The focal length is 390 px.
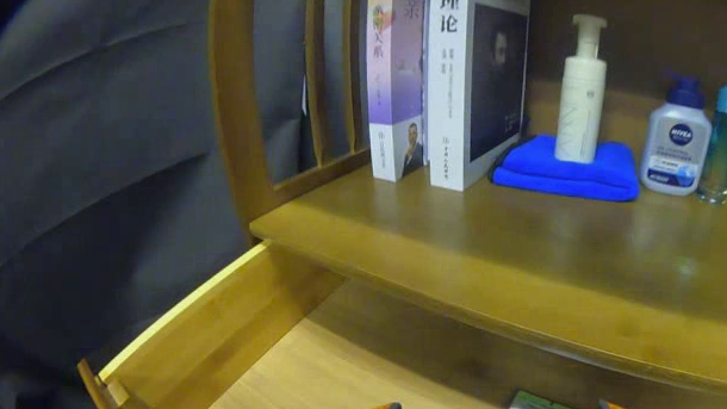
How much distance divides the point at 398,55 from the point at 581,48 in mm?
175

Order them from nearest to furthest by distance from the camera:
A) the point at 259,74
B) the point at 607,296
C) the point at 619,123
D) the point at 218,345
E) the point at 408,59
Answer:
the point at 607,296, the point at 218,345, the point at 408,59, the point at 619,123, the point at 259,74

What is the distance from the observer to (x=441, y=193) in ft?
1.133

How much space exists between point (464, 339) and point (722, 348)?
0.224m

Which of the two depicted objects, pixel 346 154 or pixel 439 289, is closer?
pixel 439 289

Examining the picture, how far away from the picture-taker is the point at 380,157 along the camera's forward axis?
0.386 meters

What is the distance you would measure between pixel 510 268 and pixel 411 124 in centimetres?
21.0

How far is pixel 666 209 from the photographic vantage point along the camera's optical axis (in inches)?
10.51

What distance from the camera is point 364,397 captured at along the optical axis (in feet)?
0.909

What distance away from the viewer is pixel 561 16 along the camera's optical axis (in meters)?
0.385

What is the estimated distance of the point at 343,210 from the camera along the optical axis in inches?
13.38

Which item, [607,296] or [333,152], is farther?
[333,152]

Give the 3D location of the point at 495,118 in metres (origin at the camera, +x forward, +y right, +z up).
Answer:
(0.360, 0.122, 0.099)

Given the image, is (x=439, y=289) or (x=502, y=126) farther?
(x=502, y=126)

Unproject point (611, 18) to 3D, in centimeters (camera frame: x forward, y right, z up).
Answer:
(34.6, 25.6, 27.0)

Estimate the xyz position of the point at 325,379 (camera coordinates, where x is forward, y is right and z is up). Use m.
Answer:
(0.301, -0.042, -0.163)

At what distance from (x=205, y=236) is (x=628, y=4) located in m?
0.900

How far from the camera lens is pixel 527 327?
0.174 meters

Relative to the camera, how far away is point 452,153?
1.098 feet

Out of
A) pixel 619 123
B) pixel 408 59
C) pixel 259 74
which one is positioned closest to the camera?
pixel 408 59

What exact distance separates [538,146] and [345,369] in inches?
12.77

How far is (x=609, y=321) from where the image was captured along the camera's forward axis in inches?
6.42

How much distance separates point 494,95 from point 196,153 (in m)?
0.670
